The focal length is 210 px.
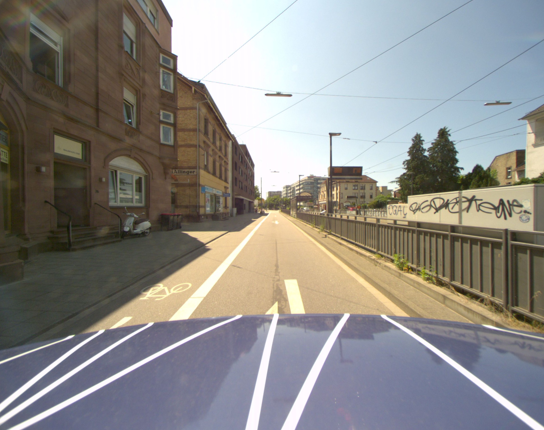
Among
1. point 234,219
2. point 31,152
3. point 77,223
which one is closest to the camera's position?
point 31,152

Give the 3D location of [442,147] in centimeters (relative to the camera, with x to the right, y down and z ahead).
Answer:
(3225, -1267, 3836)

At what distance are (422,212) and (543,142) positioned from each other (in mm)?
28375

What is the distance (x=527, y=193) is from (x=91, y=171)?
33246mm

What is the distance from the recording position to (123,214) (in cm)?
1025

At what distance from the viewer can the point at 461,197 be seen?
36.3 m

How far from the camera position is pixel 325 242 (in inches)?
344

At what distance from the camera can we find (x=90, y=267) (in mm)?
5659

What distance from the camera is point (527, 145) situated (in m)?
19.6

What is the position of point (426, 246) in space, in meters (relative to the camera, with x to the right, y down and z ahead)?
(2.52, 0.51, 3.36)

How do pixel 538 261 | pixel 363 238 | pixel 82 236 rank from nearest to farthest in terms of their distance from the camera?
1. pixel 538 261
2. pixel 363 238
3. pixel 82 236

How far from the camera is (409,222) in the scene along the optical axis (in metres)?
3.84

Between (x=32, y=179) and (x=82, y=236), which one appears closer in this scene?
(x=32, y=179)

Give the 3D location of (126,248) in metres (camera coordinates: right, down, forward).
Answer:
(-5.50, 1.26, 8.10)

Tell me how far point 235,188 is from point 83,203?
29476 mm

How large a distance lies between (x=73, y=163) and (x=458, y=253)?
1105 cm

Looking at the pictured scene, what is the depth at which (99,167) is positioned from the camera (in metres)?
8.67

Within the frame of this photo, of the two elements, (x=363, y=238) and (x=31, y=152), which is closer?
(x=363, y=238)

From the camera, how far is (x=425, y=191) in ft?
125

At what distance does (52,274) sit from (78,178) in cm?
474

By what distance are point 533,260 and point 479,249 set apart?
526 mm

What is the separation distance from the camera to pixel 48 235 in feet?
22.2
